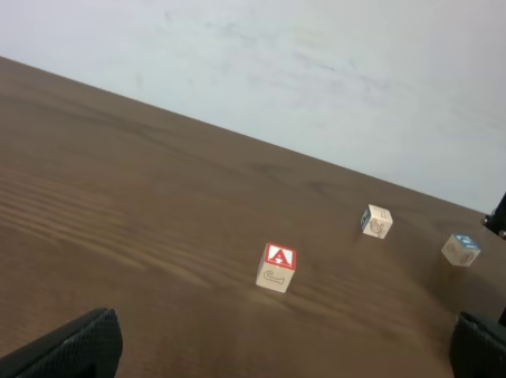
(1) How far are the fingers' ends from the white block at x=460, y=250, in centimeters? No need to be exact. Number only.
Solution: 44
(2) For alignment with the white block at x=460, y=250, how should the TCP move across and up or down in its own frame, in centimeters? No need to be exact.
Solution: 23 to the right, 19 down
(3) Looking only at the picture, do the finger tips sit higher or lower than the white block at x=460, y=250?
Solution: lower
